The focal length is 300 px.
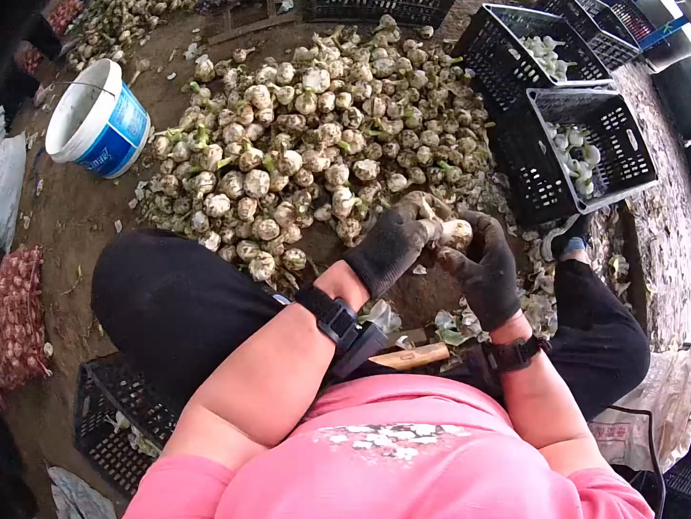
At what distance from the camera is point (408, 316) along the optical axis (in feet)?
2.141

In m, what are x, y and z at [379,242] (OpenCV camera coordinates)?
(0.033, -0.017, 0.284)

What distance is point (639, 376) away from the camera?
0.926 feet

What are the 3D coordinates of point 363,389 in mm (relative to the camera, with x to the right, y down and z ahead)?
(16, 138, 294)

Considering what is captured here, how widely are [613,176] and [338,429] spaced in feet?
3.244

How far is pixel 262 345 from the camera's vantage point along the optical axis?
251mm

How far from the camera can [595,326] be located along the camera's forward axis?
355 millimetres

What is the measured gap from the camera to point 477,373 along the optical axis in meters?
0.329

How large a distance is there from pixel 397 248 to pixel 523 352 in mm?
189

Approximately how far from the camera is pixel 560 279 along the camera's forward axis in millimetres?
567

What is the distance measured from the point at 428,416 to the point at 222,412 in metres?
0.189

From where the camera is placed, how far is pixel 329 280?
0.924 ft

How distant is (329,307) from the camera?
0.902ft

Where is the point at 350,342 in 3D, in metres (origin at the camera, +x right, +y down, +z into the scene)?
(0.004, 0.084, 0.293)

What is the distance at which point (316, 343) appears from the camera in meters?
0.265
